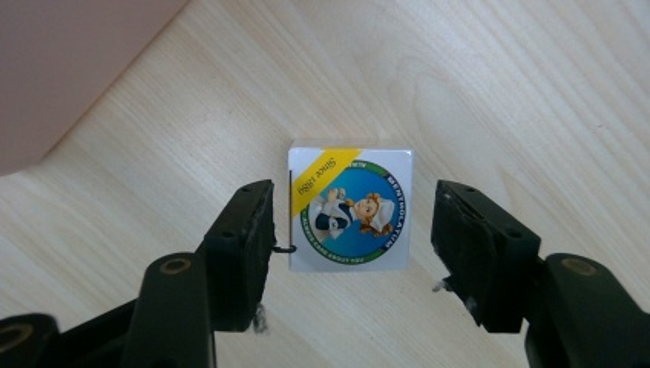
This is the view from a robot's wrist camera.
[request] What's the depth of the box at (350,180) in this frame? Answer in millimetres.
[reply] 116 millimetres
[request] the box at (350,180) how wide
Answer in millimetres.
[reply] 43 millimetres
